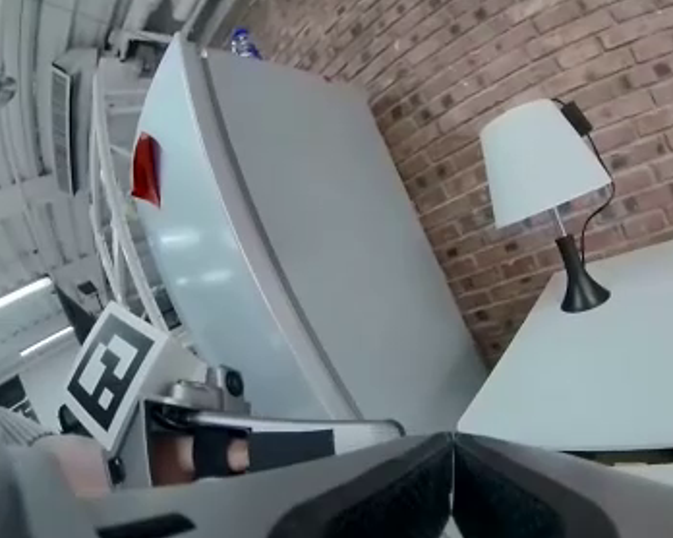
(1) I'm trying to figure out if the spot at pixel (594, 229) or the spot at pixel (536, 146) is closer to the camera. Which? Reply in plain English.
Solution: That's the spot at pixel (536, 146).
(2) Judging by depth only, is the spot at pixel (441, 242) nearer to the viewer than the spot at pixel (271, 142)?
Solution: no
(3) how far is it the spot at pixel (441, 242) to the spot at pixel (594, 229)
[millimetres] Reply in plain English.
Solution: My estimate is 470mm.
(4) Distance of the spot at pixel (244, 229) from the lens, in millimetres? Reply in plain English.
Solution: The spot at pixel (244, 229) sits about 498mm away.
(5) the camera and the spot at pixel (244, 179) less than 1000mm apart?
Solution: yes
